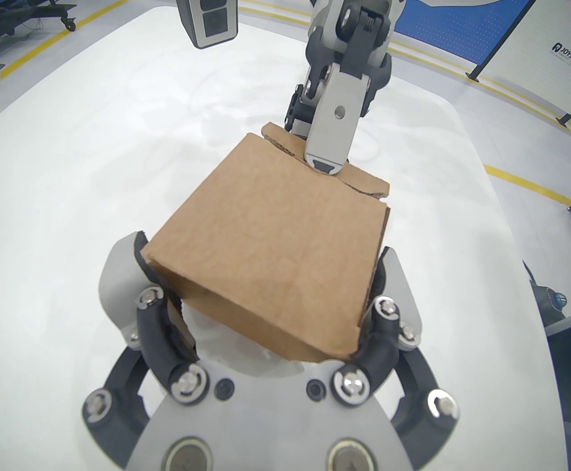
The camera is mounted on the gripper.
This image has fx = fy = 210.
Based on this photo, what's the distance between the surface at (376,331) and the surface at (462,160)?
37.0 centimetres.

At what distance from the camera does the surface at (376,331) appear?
7.6 centimetres.

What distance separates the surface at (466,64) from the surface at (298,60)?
317.3 centimetres.

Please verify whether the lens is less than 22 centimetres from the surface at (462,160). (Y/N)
N.

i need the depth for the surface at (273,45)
34.5 centimetres.

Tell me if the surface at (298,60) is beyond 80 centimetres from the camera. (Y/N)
N.

